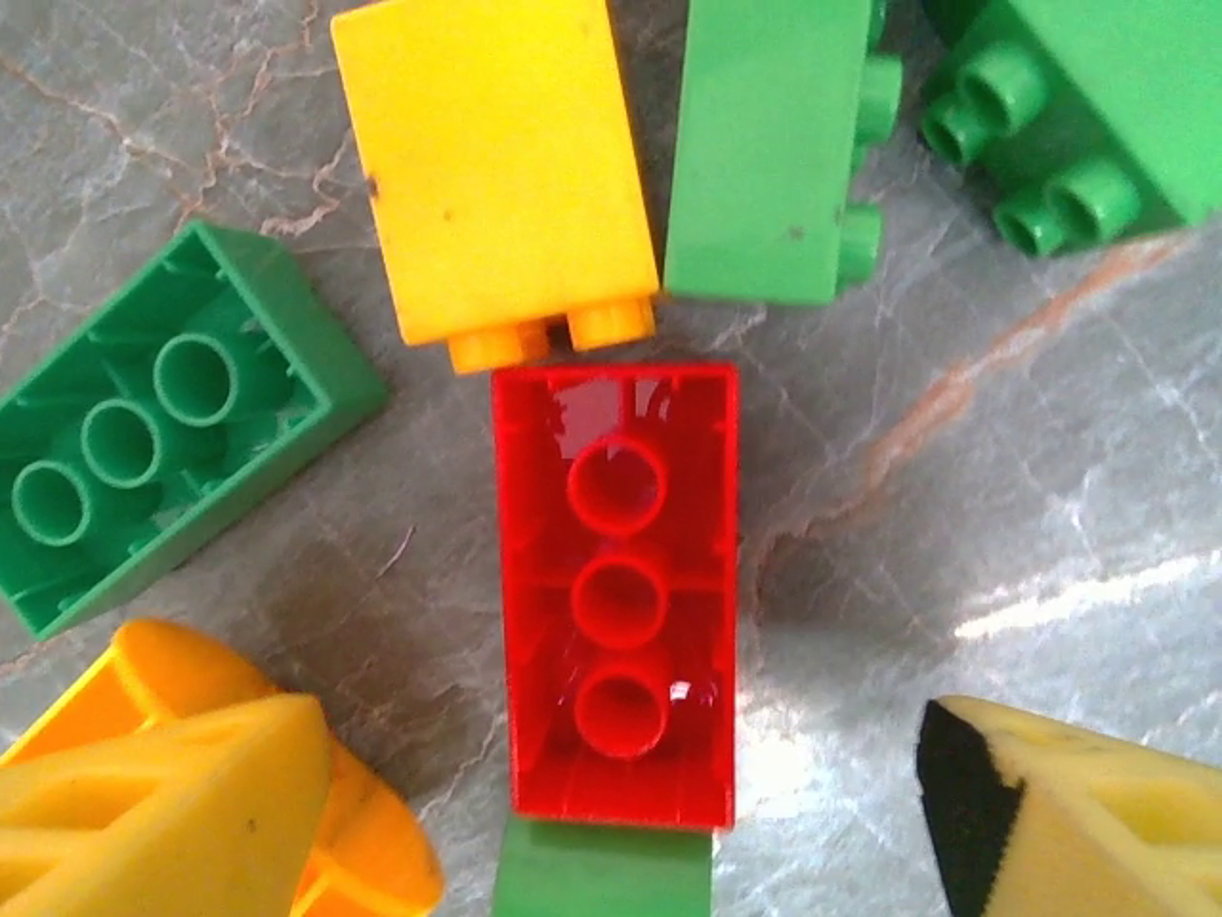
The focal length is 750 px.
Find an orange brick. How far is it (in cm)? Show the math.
Location: (501, 165)
Edge pixels: (372, 200), (635, 143)
Span in pixels = sqrt((635 - 372)^2 + (200 - 143)^2) = 269 px
Real span: about 3.1 cm
Depth = focal length * real span / span in pixels = 750 * 3.1 / 269 = 8.6 cm
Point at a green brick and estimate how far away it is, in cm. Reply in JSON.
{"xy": [163, 430], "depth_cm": 10.8}
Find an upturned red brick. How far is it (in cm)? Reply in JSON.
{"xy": [615, 593], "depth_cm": 10.4}
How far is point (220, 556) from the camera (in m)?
0.135
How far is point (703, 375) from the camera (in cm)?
9.6
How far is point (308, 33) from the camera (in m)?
0.117
